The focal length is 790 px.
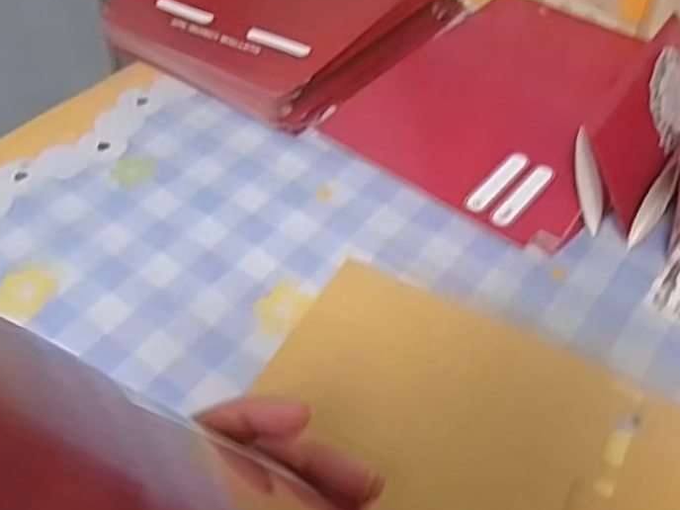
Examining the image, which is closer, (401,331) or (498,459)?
(498,459)

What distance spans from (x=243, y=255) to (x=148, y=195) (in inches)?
3.44

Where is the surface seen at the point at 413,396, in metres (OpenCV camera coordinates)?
(0.040, 0.076, 0.434)

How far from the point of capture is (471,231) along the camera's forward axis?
51.4cm

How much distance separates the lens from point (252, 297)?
0.476 meters

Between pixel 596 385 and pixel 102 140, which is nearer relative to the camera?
pixel 596 385

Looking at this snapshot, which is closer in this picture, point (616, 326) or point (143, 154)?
point (616, 326)

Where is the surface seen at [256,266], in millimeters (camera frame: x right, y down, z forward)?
(-52, 6, 491)

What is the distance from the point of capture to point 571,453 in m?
0.413

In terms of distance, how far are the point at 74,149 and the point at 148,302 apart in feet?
0.504

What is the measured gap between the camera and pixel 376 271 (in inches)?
19.43

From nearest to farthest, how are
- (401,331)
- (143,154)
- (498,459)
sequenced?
(498,459) < (401,331) < (143,154)

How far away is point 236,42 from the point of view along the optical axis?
1.975ft

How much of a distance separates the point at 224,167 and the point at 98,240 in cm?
10.1

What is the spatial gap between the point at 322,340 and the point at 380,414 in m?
0.056

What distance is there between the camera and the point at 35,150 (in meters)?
0.556

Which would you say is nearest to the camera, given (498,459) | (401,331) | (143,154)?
(498,459)

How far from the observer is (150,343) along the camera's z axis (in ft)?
1.489

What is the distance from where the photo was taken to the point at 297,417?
0.976 ft

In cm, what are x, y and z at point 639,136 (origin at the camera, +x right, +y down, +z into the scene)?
(20.6, -8.1, 52.8)

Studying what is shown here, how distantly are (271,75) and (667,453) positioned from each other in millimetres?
364

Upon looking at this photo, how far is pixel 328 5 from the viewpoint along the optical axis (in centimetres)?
62.4

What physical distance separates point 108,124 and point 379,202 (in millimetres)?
212
